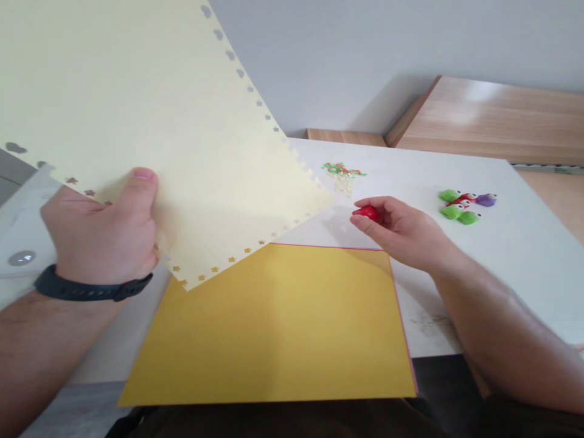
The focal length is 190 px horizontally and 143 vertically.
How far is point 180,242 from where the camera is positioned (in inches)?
7.48

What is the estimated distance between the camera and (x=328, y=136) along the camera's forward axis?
88.0 cm

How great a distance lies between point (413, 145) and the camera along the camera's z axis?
844 millimetres

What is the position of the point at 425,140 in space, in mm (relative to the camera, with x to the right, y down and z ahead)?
(612, -476, 828)

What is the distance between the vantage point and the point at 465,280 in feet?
0.599

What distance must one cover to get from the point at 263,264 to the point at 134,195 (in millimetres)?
177

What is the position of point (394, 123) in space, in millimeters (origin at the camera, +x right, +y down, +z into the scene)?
(491, -599, 867)

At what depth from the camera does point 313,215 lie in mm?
239

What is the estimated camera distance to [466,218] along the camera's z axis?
0.342 metres

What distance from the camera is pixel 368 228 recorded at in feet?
0.748

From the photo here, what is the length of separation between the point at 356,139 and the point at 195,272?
1.008 meters

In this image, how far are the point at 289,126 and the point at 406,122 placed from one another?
517 millimetres

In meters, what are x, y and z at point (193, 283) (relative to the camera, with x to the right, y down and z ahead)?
(-0.093, 0.081, 0.186)

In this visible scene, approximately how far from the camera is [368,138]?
92.3 cm

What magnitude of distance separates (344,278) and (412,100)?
1.014 m

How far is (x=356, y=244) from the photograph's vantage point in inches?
12.04
